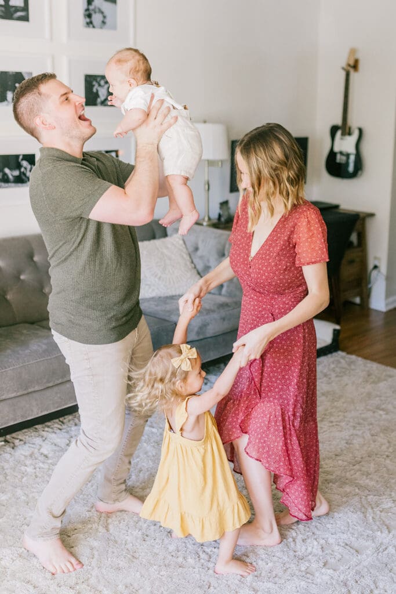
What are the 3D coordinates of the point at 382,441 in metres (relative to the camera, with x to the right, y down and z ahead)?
(0.84, 0.66, 3.01)

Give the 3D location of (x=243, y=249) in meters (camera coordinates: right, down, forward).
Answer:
(0.15, -0.16, 2.16)

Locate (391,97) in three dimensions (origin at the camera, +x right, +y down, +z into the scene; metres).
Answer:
(1.44, -1.48, 4.88)

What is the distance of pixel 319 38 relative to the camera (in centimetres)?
528

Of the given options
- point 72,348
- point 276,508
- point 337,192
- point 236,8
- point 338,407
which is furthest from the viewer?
point 337,192

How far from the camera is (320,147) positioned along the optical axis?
18.0 feet

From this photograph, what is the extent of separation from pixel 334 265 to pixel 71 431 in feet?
8.00

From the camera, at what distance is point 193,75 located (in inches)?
175

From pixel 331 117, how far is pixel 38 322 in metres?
3.12

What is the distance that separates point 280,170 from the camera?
1972 millimetres

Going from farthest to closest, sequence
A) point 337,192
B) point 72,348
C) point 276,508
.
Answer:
point 337,192 → point 276,508 → point 72,348

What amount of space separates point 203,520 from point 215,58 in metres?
3.43

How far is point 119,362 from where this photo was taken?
2.04 metres

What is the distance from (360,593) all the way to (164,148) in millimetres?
1492

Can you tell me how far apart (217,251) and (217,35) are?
5.32 ft

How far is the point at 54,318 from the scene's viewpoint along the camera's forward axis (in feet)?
6.64

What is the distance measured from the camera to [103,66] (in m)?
3.90

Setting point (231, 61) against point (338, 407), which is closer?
point (338, 407)

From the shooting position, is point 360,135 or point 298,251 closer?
point 298,251

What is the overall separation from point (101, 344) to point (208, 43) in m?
3.14

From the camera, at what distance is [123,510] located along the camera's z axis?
245cm

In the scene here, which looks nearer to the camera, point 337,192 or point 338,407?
point 338,407

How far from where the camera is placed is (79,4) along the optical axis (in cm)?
373
